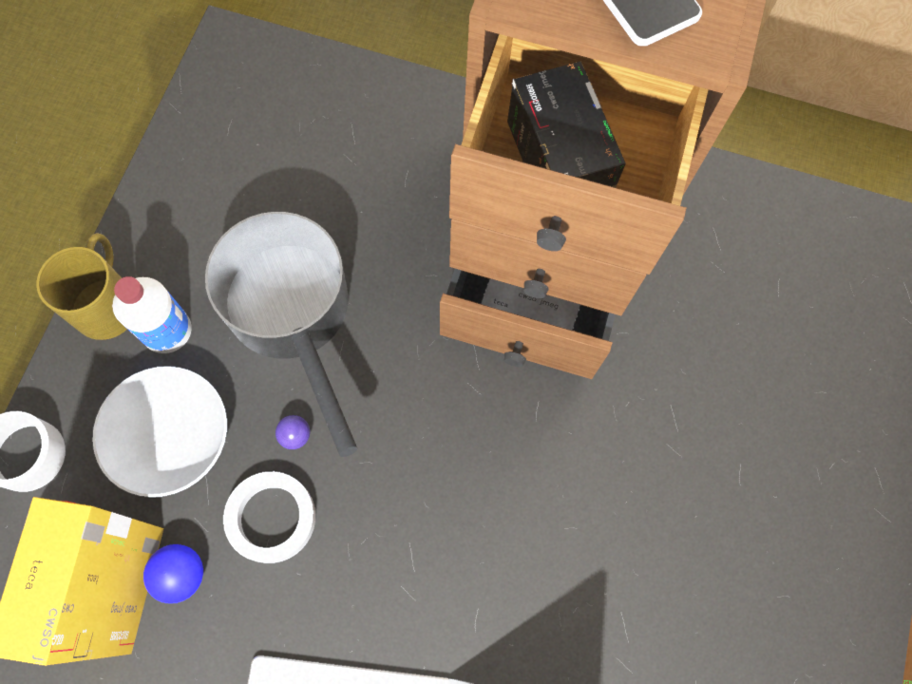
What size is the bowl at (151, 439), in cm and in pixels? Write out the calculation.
Physical size ≈ 16.2 cm
Endpoints: (110, 480), (208, 383)
Size in the image = √((208 - 110)² + (480 - 383)²) = 138 px
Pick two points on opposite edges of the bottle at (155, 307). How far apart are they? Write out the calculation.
Physical size ≈ 6.3 cm
Endpoints: (132, 332), (169, 294)
Size in the image = √((169 - 132)² + (332 - 294)²) = 53 px
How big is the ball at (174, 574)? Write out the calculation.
Physical size ≈ 6.5 cm
Endpoints: (153, 554), (193, 593)
Size in the image = √((193 - 153)² + (593 - 554)²) = 56 px
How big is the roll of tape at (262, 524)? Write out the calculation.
Physical size ≈ 10.6 cm
Endpoints: (237, 550), (301, 486)
Size in the image = √((301 - 237)² + (550 - 486)²) = 91 px
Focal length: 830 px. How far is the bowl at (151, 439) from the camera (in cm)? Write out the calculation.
Depth = focal length · physical size / size in the image = 830 · 16.2 / 138 = 97.4 cm
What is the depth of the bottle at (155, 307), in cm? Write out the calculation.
Depth = focal length · physical size / size in the image = 830 · 6.3 / 53 = 98.7 cm
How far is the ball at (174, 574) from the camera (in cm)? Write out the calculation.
Depth = focal length · physical size / size in the image = 830 · 6.5 / 56 = 96.3 cm
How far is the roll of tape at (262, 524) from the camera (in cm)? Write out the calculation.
Depth = focal length · physical size / size in the image = 830 · 10.6 / 91 = 96.7 cm
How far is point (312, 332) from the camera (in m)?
1.033
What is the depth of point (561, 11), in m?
0.748
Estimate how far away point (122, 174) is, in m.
2.098
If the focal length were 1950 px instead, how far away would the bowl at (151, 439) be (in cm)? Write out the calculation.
Depth = focal length · physical size / size in the image = 1950 · 16.2 / 138 = 228.9 cm
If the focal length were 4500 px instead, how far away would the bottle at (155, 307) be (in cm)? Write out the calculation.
Depth = focal length · physical size / size in the image = 4500 · 6.3 / 53 = 534.9 cm
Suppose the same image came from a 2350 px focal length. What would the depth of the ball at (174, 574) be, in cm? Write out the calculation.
Depth = focal length · physical size / size in the image = 2350 · 6.5 / 56 = 272.8 cm
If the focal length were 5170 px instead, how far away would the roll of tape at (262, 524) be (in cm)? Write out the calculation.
Depth = focal length · physical size / size in the image = 5170 · 10.6 / 91 = 602.2 cm
